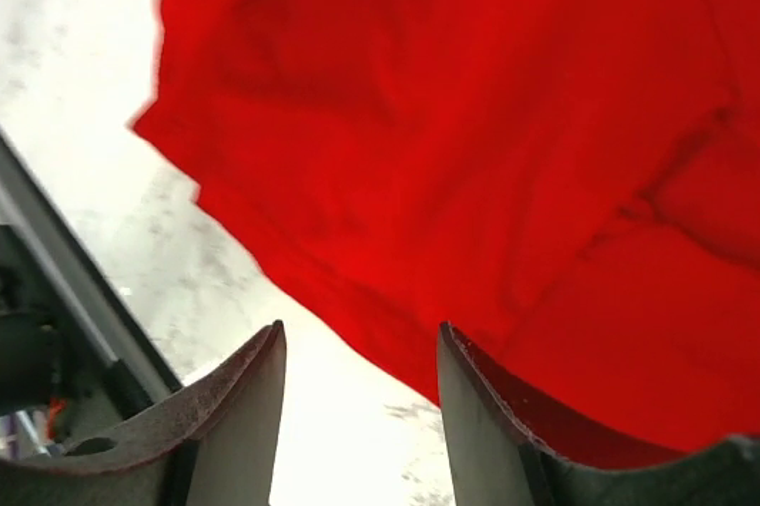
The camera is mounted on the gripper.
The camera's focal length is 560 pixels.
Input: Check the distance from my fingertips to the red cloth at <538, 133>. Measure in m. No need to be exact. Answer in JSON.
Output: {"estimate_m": 0.10}
